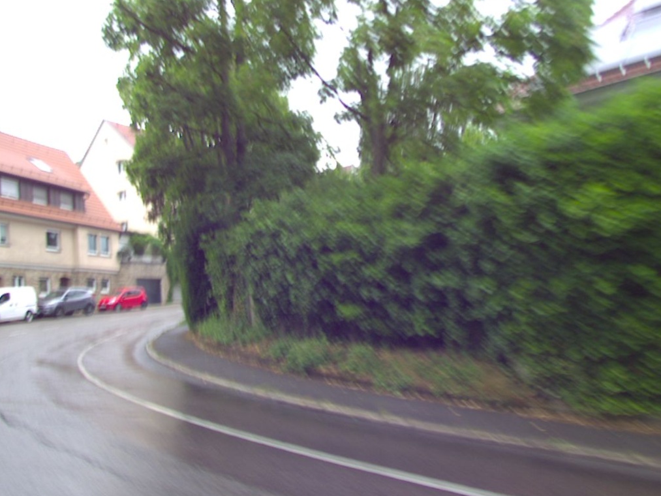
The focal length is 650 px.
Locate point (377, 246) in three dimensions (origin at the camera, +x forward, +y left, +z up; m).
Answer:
(11.45, -0.78, 0.02)

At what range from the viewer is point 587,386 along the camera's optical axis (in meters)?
8.39

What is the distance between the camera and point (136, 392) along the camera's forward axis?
1091 centimetres

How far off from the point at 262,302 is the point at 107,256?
33.9m

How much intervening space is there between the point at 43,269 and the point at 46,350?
75.3 ft

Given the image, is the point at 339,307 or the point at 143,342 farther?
the point at 143,342

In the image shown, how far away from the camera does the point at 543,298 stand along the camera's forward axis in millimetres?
8778

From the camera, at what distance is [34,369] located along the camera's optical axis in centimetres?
1449

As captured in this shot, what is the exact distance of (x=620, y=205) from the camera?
25.5 feet

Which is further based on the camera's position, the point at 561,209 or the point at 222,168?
the point at 222,168

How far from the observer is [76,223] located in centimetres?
4220

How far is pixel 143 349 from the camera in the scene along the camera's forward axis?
18375 mm

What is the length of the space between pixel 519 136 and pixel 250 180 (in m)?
8.80

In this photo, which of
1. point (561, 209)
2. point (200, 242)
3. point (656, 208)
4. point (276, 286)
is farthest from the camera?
point (200, 242)

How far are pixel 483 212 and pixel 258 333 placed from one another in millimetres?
6899

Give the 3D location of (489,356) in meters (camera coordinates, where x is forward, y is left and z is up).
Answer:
(9.99, -2.36, -1.59)

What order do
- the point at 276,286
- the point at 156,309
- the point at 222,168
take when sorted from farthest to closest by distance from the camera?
the point at 156,309
the point at 222,168
the point at 276,286

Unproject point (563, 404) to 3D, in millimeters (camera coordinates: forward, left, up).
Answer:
(8553, -2947, -1955)

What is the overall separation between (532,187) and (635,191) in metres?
1.15

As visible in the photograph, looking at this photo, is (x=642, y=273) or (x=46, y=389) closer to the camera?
(x=642, y=273)

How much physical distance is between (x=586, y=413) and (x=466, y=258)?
2.80 meters

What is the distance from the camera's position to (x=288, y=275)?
43.8 ft

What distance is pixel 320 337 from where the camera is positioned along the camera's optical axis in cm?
1348
